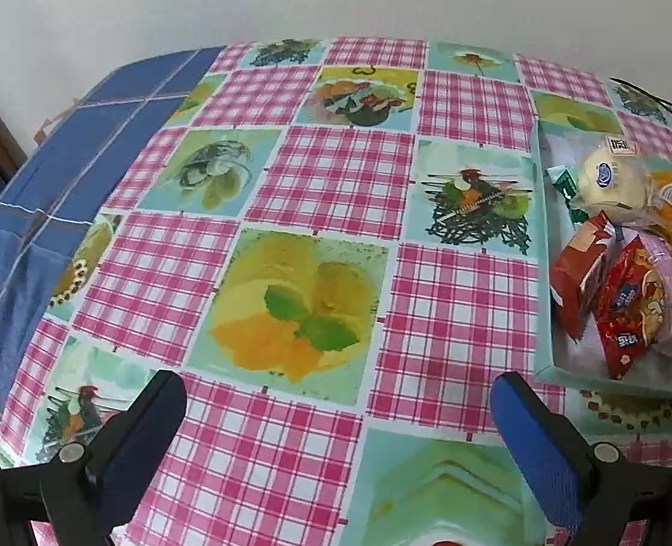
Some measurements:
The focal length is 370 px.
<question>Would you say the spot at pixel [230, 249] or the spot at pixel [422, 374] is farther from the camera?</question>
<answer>Between the spot at pixel [422, 374] and the spot at pixel [230, 249], the one that lies farther from the camera is the spot at pixel [230, 249].</answer>
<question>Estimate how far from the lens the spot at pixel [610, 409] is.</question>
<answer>From the lens, the spot at pixel [610, 409] is about 17.5 centimeters away.</answer>
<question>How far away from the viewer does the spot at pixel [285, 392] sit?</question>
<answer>Seen from the camera, the spot at pixel [285, 392] lies at a depth of 20.9 centimeters.</answer>
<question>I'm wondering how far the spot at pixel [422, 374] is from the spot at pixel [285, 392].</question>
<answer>The spot at pixel [422, 374] lies at a distance from the spot at pixel [285, 392] of about 8.1 centimeters.</answer>
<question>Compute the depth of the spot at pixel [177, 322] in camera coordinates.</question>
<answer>The range from the camera to the spot at pixel [177, 322] is 24.2 centimeters.</answer>
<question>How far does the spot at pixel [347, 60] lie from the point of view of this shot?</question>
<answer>The spot at pixel [347, 60] sits 39.7 centimeters from the camera.</answer>
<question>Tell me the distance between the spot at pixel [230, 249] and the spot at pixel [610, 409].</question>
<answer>The 3D distance between the spot at pixel [230, 249] and the spot at pixel [610, 409] comes to 28.9 centimeters.</answer>
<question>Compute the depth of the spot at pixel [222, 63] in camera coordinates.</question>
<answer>The depth of the spot at pixel [222, 63] is 44.4 centimeters.</answer>
